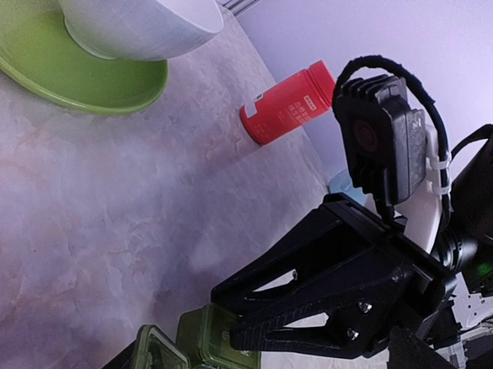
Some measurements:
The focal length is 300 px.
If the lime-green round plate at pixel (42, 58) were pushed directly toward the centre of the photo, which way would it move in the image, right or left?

right

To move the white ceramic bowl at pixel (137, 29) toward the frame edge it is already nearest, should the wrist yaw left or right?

right

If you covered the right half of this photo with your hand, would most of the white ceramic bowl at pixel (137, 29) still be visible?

yes

